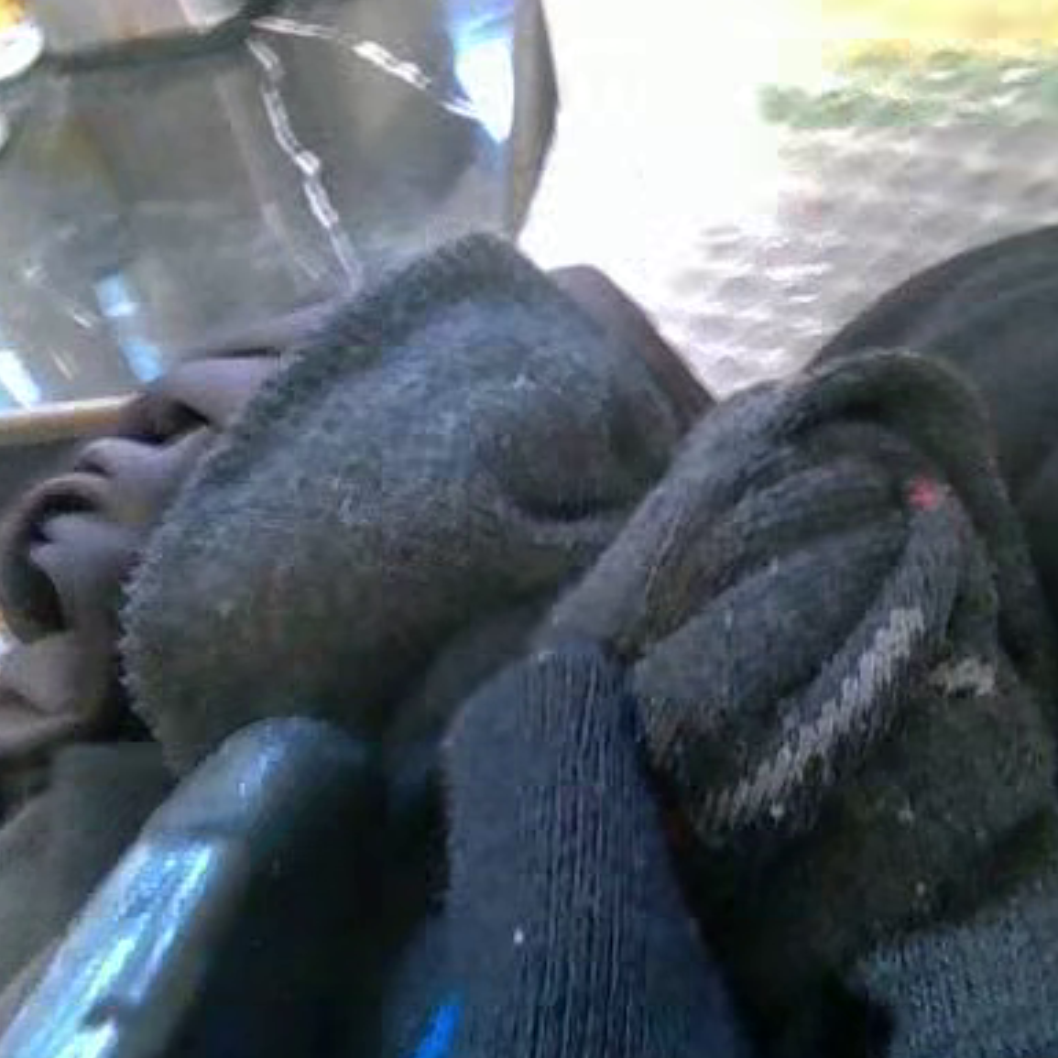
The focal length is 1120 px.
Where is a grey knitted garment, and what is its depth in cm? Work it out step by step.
Pixel: (446, 457)
Opposite edges: (160, 740), (588, 313)
Apparent size = √((588 - 160)² + (740 - 313)²) = 605 px
True size ≈ 6.0 cm
Distance from the camera = focal length × true size / apparent size = 1120 × 6.0 / 605 = 11.1 cm
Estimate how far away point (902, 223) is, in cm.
16.8
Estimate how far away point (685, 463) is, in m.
0.093
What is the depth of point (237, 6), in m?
0.627
